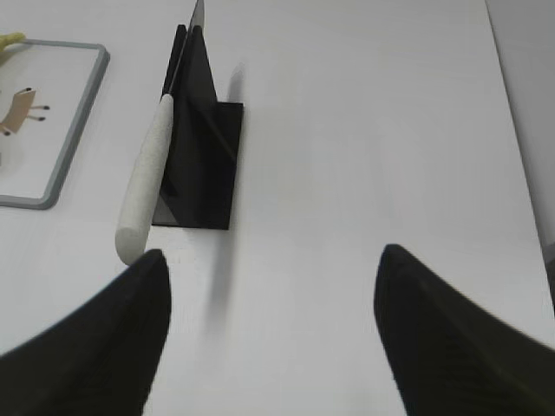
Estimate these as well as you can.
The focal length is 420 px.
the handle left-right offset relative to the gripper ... 0.085 meters left
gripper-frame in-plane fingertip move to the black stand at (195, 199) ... 0.072 meters left / 0.104 meters down
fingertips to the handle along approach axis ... 0.164 meters
